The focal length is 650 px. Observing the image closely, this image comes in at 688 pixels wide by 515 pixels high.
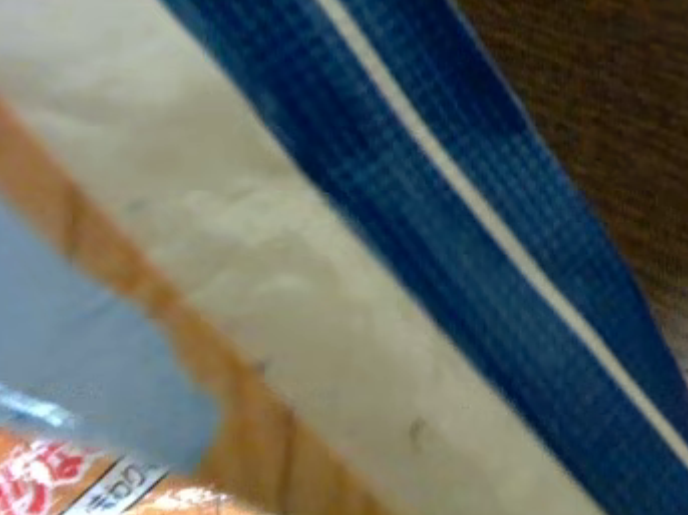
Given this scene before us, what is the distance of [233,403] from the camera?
0.07 meters

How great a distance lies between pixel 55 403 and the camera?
0.07m

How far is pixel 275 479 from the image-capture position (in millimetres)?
69

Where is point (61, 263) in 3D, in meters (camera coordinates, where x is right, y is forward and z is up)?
(-0.026, 0.067, -0.001)

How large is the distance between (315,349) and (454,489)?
0.069ft

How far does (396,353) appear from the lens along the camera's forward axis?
6.9cm

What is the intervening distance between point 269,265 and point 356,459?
2.2 centimetres

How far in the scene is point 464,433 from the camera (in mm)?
69

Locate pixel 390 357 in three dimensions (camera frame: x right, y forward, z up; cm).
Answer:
(0.5, 6.9, -1.1)

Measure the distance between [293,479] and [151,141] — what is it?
3.7 cm

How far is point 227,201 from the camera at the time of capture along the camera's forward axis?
6.8 cm

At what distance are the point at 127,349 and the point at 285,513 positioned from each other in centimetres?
2.3

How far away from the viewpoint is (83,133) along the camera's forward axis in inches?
2.59

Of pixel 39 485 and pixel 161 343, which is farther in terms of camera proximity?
pixel 39 485

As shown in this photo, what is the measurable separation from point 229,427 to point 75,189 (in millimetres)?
28

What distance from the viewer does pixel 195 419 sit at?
2.74 inches

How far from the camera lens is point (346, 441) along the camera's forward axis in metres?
0.07

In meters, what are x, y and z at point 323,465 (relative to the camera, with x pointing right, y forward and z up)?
(-0.002, 0.069, -0.022)

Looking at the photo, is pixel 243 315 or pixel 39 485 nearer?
pixel 243 315
